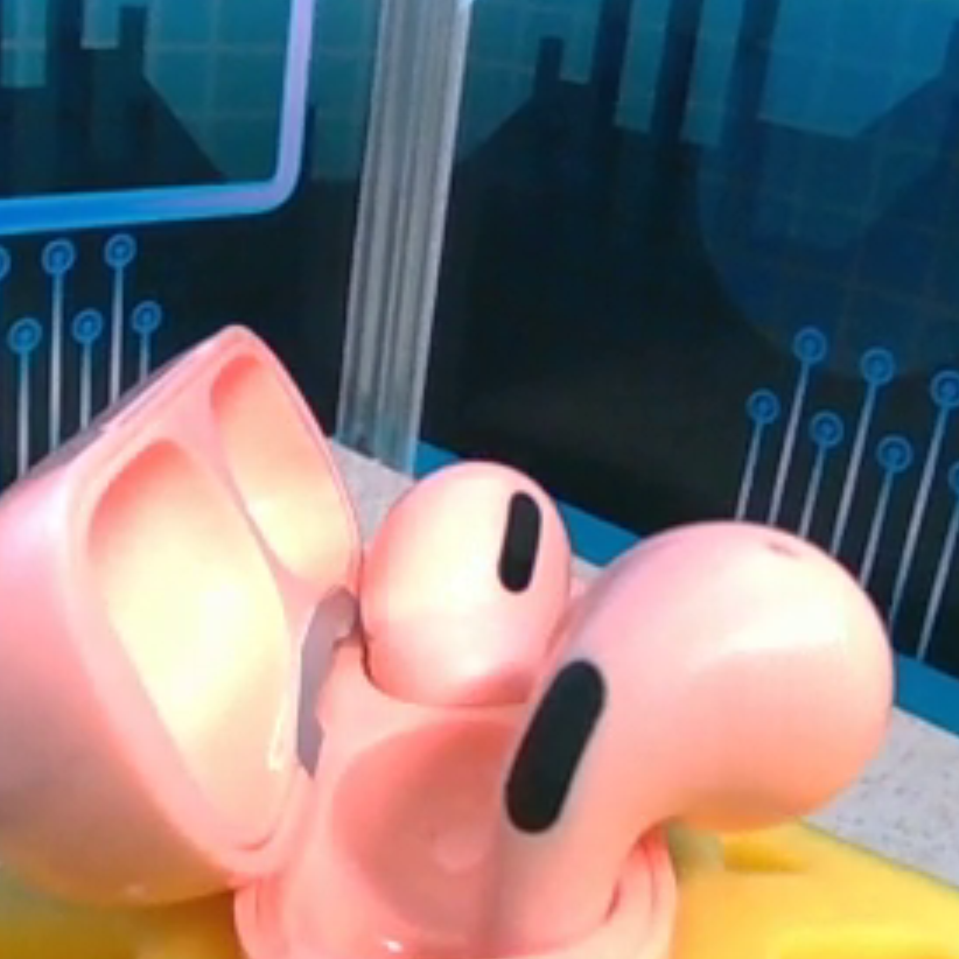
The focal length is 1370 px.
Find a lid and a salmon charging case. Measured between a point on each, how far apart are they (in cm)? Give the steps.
Lid: pixel (106, 631), depth ≈ 5.7 cm
Salmon charging case: pixel (82, 796), depth ≈ 5.7 cm
Gap in the image plane ≈ 0.7 cm
Depth gap = 5.7 - 5.7 = 0.0 cm
Distance = √(gap in the image plane² + depth gap²) = √(0.7² + 0.0²) = 0.7 cm
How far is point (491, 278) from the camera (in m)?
0.816
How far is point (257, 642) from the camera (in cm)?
7.7
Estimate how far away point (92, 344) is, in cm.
72.0
